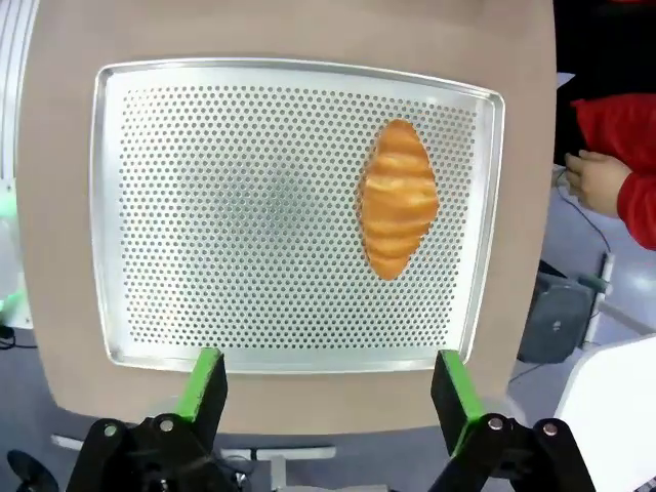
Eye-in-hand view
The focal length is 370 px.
the bread width across: 7.1 centimeters.
depth to the tray: 33.4 centimeters.
the bread span: 12.8 centimeters.
sensor-to-bread distance: 30.7 centimeters.
